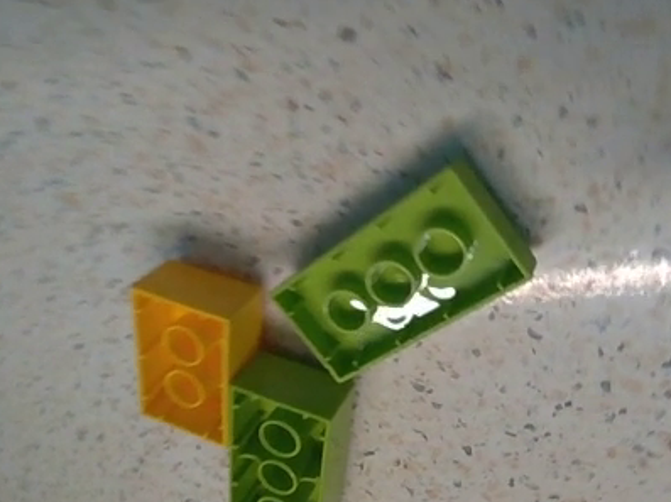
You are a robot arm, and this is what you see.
<question>Measure the straight-line distance from the point at (193,63) to the orange brick at (196,350). Use cm.</question>
<answer>7.9</answer>
<question>Measure the straight-line distance from the point at (445,452) to the point at (163,269). Use cm.</question>
<answer>10.0</answer>
<question>Measure the straight-line distance from the point at (117,48) to the point at (663,342). Use cm.</question>
<answer>15.9</answer>
